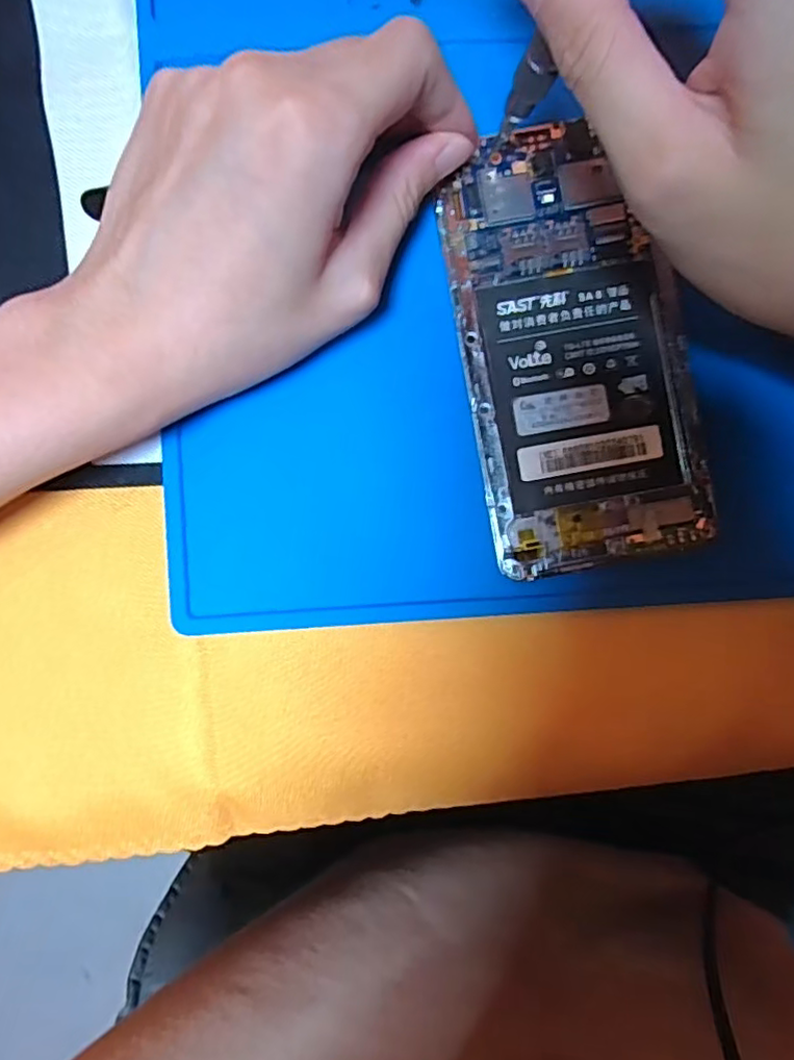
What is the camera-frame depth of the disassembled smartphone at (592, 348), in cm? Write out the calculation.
Edge pixels: (533, 125), (609, 560)
Physical size across the line of sight ≈ 14.0 cm
Apparent size = √((609 - 533)² + (560 - 125)²) = 442 px
Focal length ≈ 630 px
Depth = focal length · physical size / apparent size = 630 · 14.0 / 442 = 20.0 cm
